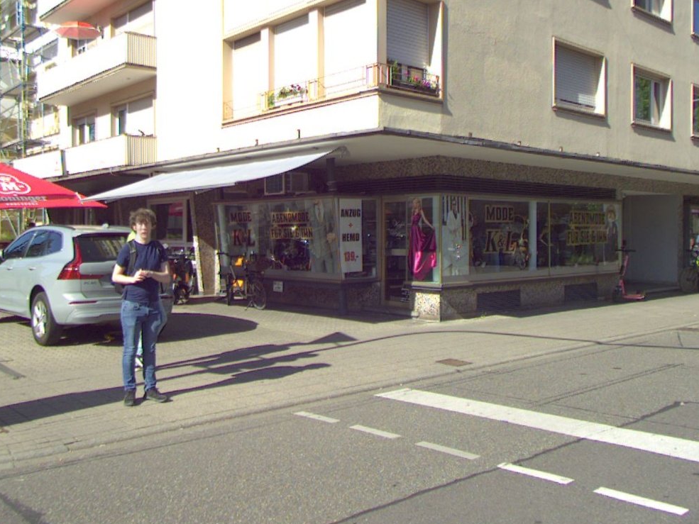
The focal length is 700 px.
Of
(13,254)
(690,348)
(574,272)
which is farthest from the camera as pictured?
(574,272)

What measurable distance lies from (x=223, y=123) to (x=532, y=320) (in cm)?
715

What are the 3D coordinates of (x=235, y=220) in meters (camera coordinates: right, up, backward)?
(-2.67, 0.93, -16.28)

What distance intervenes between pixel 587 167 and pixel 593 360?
8077mm

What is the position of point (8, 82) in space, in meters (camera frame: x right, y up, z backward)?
(-13.85, 7.02, -27.06)

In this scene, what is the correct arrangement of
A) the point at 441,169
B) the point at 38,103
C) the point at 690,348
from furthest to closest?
the point at 38,103 → the point at 441,169 → the point at 690,348

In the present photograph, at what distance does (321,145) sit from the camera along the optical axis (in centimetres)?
1160

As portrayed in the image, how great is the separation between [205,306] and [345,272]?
2.99 meters

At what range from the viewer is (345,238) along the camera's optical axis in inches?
523

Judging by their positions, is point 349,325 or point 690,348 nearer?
point 690,348

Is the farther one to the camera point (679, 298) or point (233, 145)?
point (679, 298)

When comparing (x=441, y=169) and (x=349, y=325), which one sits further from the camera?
(x=441, y=169)

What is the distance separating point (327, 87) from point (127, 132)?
8.39m

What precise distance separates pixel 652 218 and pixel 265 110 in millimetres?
12264

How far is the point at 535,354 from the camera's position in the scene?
382 inches

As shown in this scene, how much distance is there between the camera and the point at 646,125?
18312 millimetres

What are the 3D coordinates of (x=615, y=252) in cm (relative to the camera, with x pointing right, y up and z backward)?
(605, 23, -1698)

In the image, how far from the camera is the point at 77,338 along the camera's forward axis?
9.93m

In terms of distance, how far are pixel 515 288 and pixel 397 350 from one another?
18.0 ft

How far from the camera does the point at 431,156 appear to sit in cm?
1277

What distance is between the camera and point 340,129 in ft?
34.1

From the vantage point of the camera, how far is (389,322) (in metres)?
12.1

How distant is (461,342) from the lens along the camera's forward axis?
410 inches
